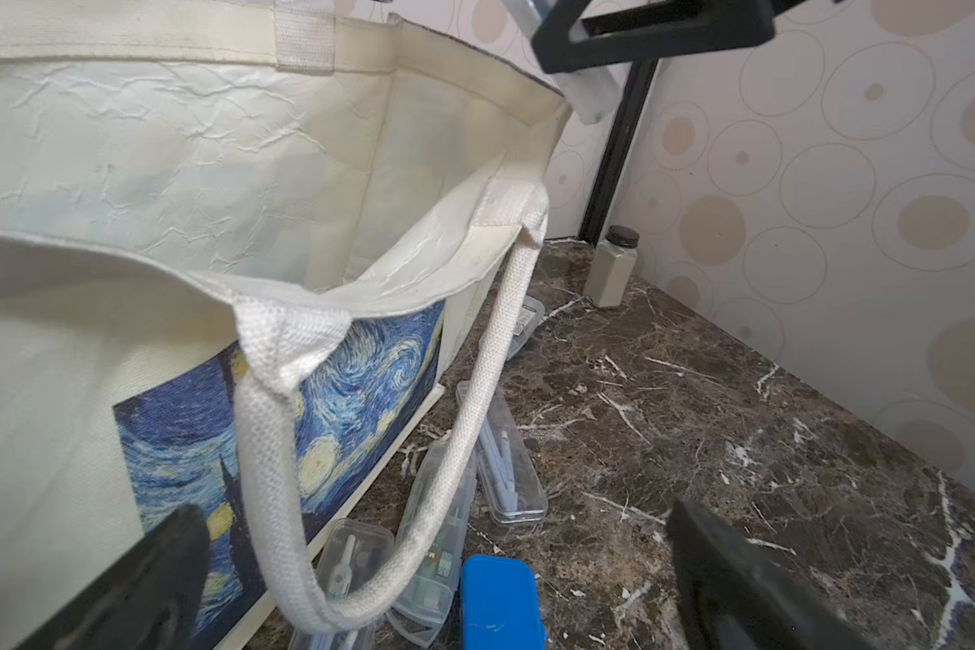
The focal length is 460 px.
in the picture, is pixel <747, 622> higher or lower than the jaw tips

lower

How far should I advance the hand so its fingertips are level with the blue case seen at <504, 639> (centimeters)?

9.0

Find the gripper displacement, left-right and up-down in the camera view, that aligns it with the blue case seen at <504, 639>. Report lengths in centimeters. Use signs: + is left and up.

[-4.0, -22.2]

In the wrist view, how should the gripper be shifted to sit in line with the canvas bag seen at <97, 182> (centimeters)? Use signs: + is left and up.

[17.2, 1.9]

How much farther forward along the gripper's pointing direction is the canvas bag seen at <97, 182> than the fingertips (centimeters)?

16.4

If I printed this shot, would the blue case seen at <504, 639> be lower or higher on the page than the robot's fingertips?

lower

